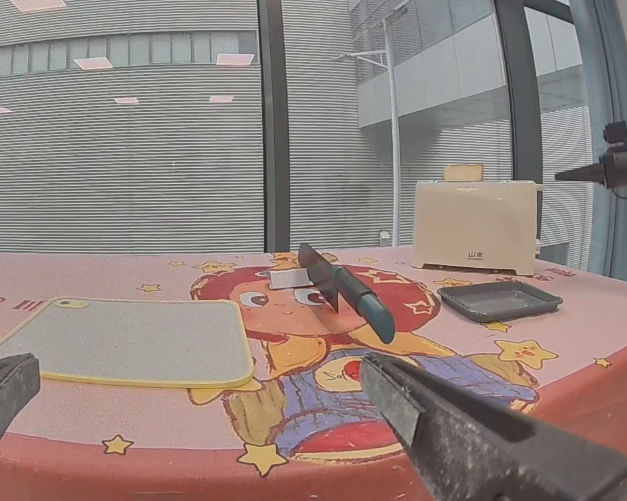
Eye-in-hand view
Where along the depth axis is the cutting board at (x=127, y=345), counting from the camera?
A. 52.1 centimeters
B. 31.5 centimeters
B

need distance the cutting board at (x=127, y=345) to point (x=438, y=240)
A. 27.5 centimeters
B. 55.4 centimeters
B

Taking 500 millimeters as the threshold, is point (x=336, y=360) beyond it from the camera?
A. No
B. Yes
A

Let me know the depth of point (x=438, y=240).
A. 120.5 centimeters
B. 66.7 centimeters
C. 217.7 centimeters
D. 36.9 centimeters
B

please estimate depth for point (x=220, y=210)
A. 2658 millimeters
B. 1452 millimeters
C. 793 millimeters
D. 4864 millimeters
B

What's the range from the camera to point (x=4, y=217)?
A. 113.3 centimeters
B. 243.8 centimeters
A

